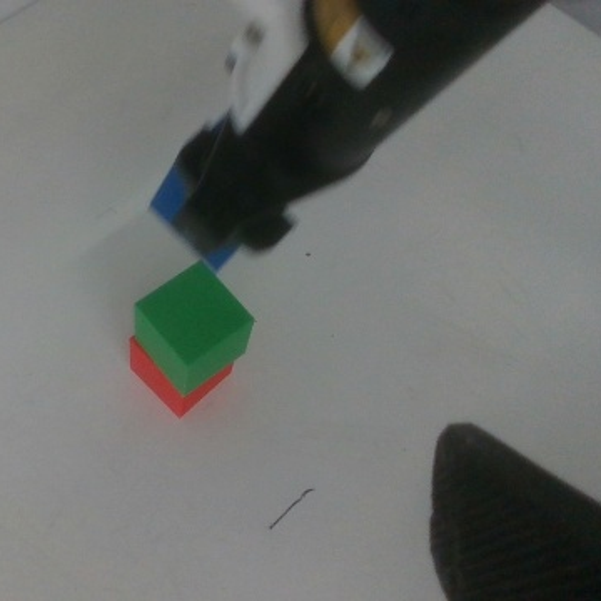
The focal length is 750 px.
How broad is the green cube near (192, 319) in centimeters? 6.0 cm
